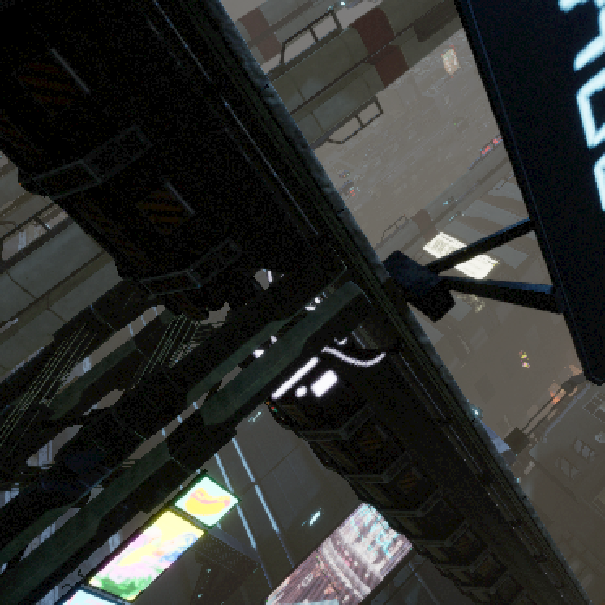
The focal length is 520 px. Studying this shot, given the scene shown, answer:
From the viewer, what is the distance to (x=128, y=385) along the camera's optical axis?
8.67 m

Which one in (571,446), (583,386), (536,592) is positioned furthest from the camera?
(583,386)

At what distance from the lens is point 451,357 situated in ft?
126

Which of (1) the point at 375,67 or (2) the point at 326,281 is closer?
(2) the point at 326,281

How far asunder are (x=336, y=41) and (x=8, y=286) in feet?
36.2

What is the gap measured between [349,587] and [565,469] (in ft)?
47.1

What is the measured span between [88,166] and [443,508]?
783cm

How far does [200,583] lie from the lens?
63.5ft

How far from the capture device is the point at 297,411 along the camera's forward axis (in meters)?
7.08

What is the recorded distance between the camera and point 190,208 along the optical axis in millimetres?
5057

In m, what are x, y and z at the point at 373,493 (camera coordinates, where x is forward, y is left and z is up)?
(8.67, -1.22, -3.01)

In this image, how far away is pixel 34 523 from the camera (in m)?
6.35

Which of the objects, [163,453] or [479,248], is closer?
[479,248]

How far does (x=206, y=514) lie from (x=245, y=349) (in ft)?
8.20

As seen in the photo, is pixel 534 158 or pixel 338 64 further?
pixel 338 64

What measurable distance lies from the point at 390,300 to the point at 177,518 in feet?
13.1

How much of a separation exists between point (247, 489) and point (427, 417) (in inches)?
658

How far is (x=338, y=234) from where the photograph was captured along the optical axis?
5747 mm

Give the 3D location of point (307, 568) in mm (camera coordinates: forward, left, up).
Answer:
(19223, -391, -8940)

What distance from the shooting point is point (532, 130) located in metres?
3.21

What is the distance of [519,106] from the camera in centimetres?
307

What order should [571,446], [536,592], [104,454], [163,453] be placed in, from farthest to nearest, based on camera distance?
1. [571,446]
2. [536,592]
3. [163,453]
4. [104,454]

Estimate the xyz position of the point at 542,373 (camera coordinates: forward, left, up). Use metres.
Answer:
(44.58, -21.53, -6.33)
